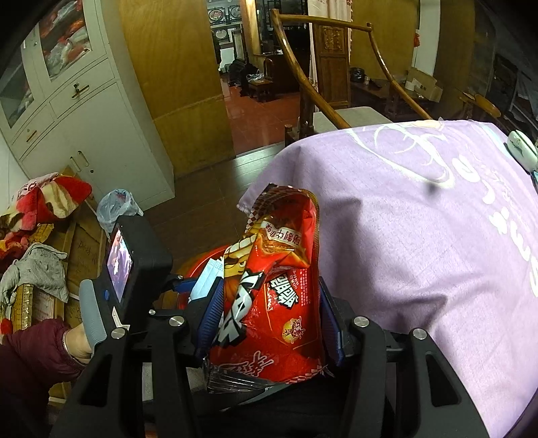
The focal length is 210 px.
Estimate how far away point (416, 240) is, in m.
0.13
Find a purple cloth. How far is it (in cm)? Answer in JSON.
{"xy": [428, 222], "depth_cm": 13.8}
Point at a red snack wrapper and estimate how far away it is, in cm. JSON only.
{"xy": [269, 332], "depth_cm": 9.3}
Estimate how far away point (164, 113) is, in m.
1.12
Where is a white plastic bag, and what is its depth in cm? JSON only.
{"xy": [120, 202], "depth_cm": 99.3}
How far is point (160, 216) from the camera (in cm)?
116.9
